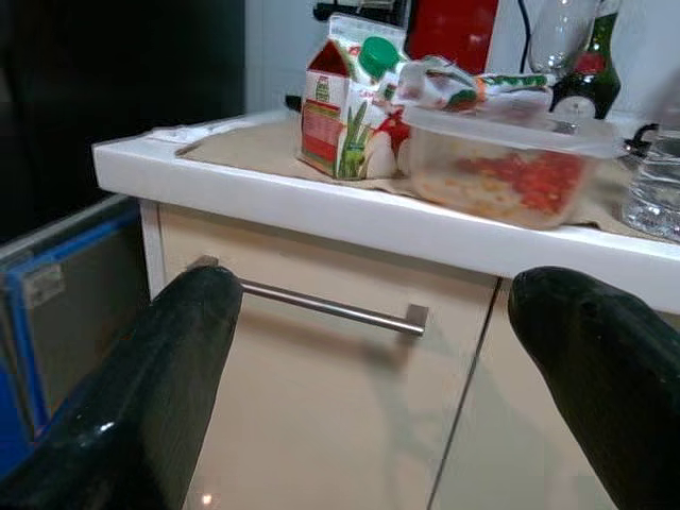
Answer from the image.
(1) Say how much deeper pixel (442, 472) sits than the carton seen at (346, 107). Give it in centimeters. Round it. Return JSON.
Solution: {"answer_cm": 11}
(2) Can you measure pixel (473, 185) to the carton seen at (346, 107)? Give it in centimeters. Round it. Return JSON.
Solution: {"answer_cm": 10}
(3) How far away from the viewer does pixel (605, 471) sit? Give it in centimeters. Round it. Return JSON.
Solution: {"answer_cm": 7}
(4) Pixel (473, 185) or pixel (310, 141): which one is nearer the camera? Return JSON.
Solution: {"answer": "pixel (473, 185)"}
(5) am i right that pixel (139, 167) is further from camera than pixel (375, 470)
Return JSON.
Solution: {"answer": false}
